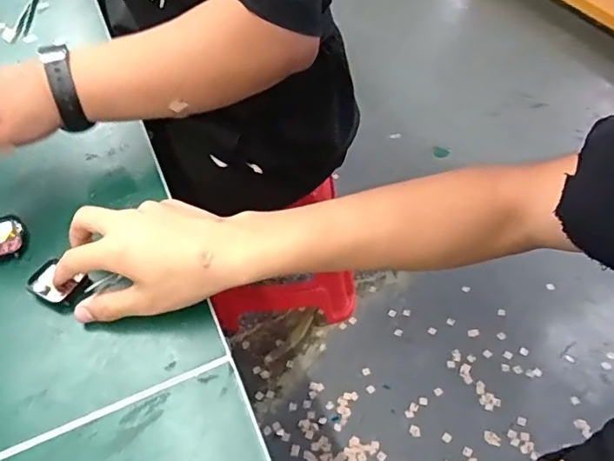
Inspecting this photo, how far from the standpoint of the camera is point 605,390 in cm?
107.0

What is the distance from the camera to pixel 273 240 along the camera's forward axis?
411 millimetres

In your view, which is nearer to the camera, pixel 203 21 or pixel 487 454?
pixel 203 21

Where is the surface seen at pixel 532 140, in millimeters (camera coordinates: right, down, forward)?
(715, -285, 1679)

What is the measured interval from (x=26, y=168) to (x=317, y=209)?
12.55 inches

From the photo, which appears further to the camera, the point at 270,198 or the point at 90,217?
the point at 270,198

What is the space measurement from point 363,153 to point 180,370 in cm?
132.2

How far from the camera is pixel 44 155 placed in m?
0.545

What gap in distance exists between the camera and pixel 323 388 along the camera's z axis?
1.131 metres

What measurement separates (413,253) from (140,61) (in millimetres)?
291

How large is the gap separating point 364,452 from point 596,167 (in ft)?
2.757

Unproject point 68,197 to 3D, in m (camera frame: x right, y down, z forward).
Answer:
(-0.234, -0.032, 0.521)

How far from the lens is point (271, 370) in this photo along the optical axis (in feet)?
3.843

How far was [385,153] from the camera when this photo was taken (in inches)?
64.82

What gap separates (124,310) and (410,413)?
32.24 inches

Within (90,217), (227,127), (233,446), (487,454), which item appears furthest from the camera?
(487,454)

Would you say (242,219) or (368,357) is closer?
(242,219)

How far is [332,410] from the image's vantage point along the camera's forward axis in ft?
3.594

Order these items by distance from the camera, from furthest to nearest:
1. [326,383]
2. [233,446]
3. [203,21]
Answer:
[326,383] > [203,21] > [233,446]

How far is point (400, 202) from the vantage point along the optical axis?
41.5cm

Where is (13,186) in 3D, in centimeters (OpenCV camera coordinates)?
(-29.1, -4.4, 52.6)

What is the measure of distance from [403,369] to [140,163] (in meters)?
0.788

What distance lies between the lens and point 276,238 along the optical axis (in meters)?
0.411
